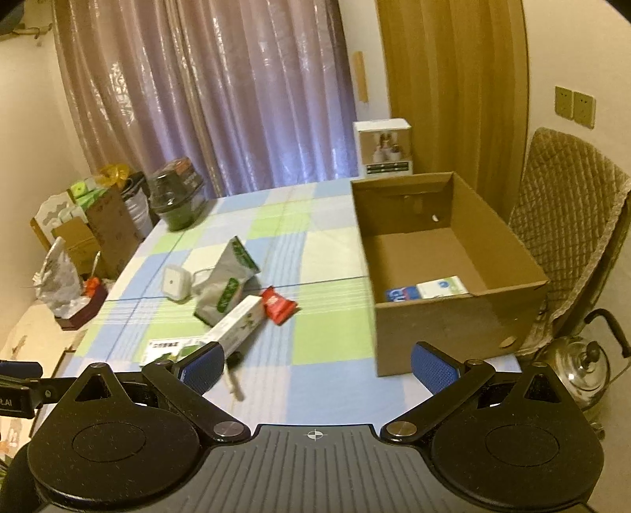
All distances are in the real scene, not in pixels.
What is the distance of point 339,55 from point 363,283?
138.9 cm

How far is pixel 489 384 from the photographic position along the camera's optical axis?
0.074 m

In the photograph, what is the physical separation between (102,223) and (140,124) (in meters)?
0.738

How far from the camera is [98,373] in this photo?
0.068 m

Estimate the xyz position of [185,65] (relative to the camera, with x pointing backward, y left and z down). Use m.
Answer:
(-1.209, 0.704, -1.142)

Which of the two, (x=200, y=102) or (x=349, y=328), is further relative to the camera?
(x=200, y=102)

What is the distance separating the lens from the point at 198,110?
139.1 centimetres

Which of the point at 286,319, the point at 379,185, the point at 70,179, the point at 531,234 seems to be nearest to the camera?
the point at 286,319

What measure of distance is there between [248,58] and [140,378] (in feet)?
5.737

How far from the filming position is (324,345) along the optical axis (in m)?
0.421

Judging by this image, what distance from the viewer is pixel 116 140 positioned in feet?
4.934

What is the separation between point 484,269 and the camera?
0.445 meters

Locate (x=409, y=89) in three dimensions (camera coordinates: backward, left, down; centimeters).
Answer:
(-69.4, -27.1, -52.6)

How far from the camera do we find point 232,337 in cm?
40.6

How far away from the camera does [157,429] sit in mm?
51

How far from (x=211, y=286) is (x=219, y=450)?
1.385ft

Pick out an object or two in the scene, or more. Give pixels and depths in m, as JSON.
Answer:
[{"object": "cardboard box", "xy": [454, 312], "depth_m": 0.284}]
